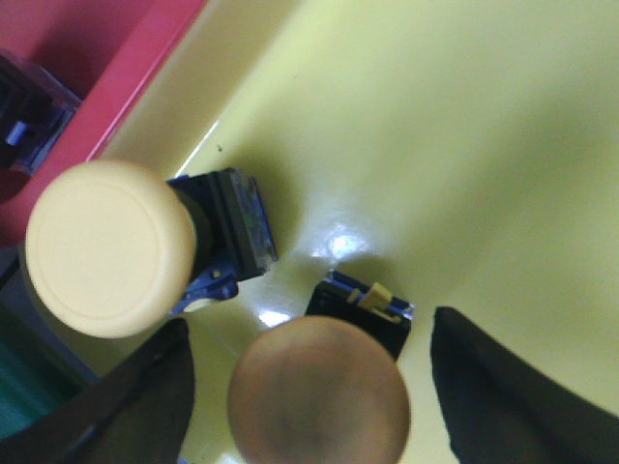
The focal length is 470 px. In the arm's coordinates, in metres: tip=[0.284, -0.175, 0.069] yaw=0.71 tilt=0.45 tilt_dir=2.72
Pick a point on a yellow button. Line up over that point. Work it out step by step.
Yellow button: pixel (110, 236)
Going straight down, the gripper lands at: (318, 351)
Offset right in the image: about -0.038 m
Offset up in the image: about 0.029 m
Image right, in the arm's axes = (cos(yaw), sin(yaw)) = (cos(0.71), sin(0.71)) = (0.758, 0.652)
Image up, in the arm's axes = (-sin(yaw), cos(yaw)) = (-0.652, 0.758)
Move = offset right * image right + offset up * image up = -0.038 * (0.758, 0.652) + 0.029 * (-0.652, 0.758) = (-0.048, -0.003) m
Target = tip + move = (0.284, -0.175) + (-0.048, -0.003) = (0.236, -0.178) m
Length of the move = sqrt((-0.048)^2 + (-0.003)^2) = 0.048 m
Lined up already (within 0.02 m)? 0.048 >= 0.02, so no
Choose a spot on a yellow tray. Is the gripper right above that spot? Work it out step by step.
Yellow tray: pixel (428, 144)
Going straight down, the gripper lands at: (318, 351)
Offset right in the image: about 0.030 m
Offset up in the image: about 0.060 m
Image right, in the arm's axes = (cos(yaw), sin(yaw)) = (cos(0.71), sin(0.71)) = (0.758, 0.652)
Image up, in the arm's axes = (-sin(yaw), cos(yaw)) = (-0.652, 0.758)
Move = offset right * image right + offset up * image up = 0.030 * (0.758, 0.652) + 0.060 * (-0.652, 0.758) = (-0.016, 0.065) m
Target = tip + move = (0.284, -0.175) + (-0.016, 0.065) = (0.268, -0.110) m
Length of the move = sqrt((-0.016)^2 + 0.065^2) = 0.067 m
Lined up (within 0.02 m)? 0.067 >= 0.02, so no
